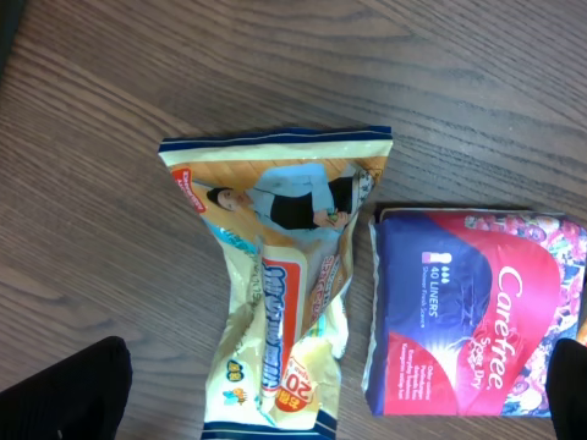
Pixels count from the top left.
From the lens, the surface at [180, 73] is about 27.9 centimeters away.
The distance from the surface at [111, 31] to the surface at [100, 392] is 27.0 centimeters.
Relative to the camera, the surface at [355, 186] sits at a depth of 21.1 centimeters.
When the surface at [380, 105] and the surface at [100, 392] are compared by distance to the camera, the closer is the surface at [100, 392].
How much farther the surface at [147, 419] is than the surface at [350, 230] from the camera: 10.8 centimeters.
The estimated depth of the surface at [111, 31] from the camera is 28.0 centimeters.
